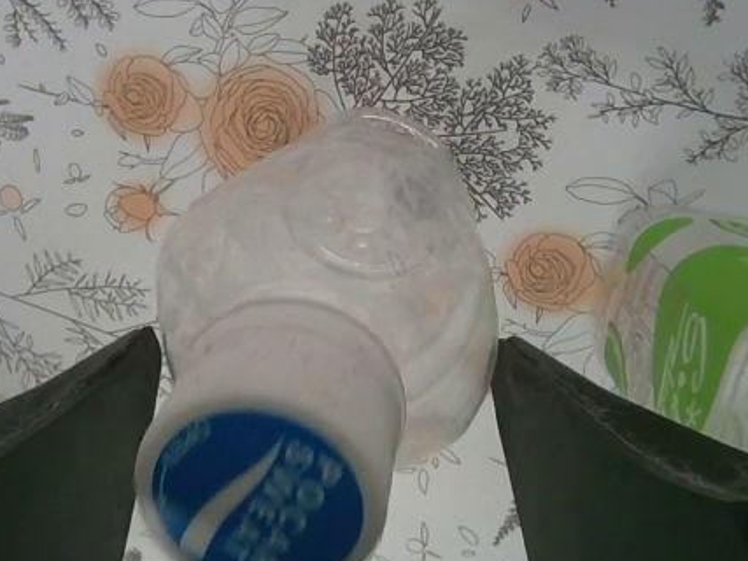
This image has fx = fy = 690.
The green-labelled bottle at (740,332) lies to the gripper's right.
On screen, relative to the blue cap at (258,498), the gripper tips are higher.
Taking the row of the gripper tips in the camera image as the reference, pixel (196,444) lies below it.
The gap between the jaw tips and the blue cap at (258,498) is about 7.2 cm.
